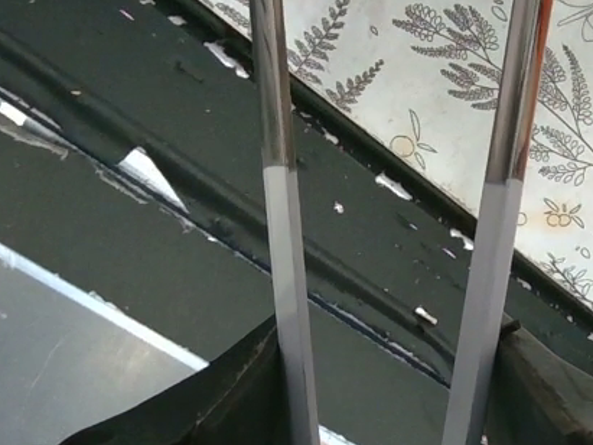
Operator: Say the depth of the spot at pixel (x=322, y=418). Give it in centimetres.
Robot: 28.8 cm or so.
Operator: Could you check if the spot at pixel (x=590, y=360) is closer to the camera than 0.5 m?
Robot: Yes
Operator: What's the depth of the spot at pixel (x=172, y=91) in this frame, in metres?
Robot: Close to 0.222 m.
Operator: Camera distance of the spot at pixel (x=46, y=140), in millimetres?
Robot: 236 mm, roughly.
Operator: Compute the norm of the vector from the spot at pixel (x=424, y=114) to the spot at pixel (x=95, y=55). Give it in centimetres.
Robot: It comes to 11.1 cm.
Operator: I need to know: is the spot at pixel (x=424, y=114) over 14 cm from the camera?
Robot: Yes
